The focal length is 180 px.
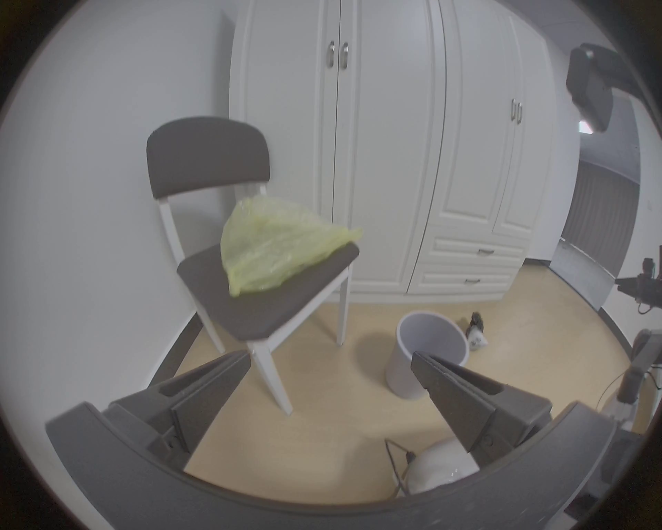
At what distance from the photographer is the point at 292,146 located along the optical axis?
0.553 meters

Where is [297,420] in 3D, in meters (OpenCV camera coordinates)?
(-0.104, 0.480, 0.440)

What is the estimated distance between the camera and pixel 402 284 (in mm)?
859

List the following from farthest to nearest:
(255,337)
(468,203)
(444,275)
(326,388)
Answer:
(444,275) > (468,203) > (326,388) > (255,337)

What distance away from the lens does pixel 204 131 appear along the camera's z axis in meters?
0.344

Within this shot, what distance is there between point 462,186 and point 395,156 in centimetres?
31.9

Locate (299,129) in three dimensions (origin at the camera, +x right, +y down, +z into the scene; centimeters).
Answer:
(-10.6, -46.9, 52.3)

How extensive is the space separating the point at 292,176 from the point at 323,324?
638 millimetres

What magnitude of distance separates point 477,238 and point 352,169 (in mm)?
677

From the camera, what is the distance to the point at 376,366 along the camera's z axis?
61.7 cm

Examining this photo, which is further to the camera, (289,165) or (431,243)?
(431,243)

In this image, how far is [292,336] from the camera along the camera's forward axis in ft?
2.416

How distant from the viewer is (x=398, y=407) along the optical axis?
0.475 metres

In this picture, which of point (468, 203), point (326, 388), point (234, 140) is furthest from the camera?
point (468, 203)

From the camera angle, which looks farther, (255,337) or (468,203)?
(468,203)

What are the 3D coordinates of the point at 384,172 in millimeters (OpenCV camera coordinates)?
(197, -342, 595)

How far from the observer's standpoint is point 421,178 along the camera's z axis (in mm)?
597

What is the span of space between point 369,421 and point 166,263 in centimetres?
89.7

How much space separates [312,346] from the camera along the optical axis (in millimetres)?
694

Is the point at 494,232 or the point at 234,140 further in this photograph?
the point at 494,232

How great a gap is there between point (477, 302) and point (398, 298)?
22.69 inches

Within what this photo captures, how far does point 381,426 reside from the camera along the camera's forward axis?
1.389 feet

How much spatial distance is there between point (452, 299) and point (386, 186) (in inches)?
30.12
